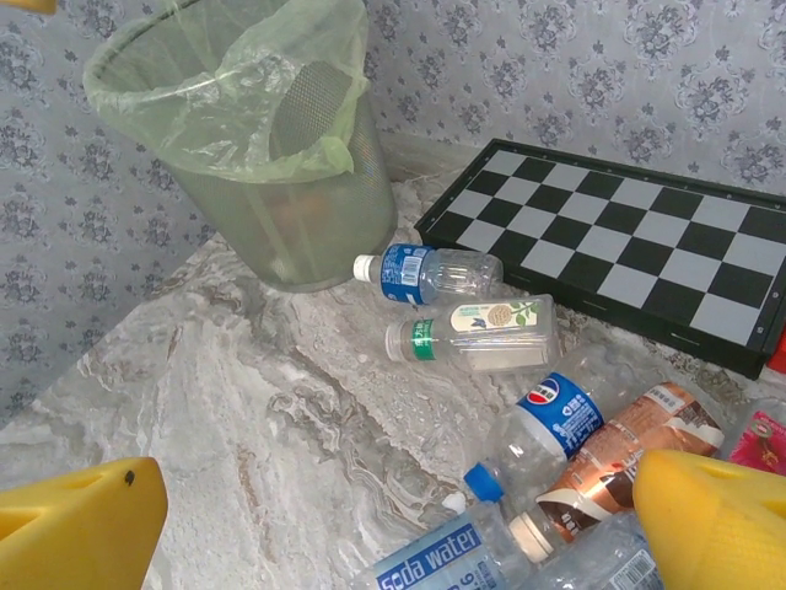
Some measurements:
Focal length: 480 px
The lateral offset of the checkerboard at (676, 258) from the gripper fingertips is 26.2cm right.
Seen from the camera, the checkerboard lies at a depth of 44.2cm.
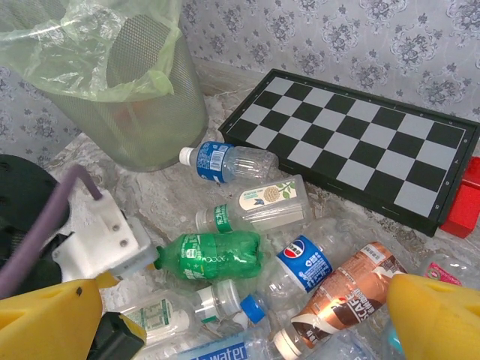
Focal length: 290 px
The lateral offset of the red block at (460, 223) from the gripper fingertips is 26.9cm right.
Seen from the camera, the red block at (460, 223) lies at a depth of 35.5cm.
